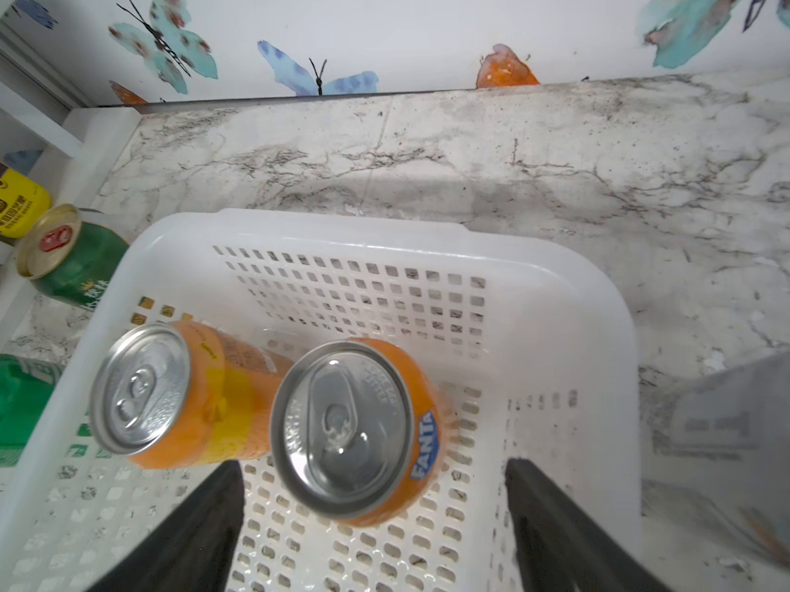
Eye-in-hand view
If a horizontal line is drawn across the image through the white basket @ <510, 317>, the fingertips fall below it.
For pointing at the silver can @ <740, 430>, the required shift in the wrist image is up.
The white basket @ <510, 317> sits 10.0 centimetres from the gripper's fingertips.
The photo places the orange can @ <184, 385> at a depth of 13.7 centimetres.
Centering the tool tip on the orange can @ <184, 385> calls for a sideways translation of 7.6 centimetres left.
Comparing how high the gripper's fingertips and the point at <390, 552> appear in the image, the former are higher.
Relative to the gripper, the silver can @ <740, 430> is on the right.
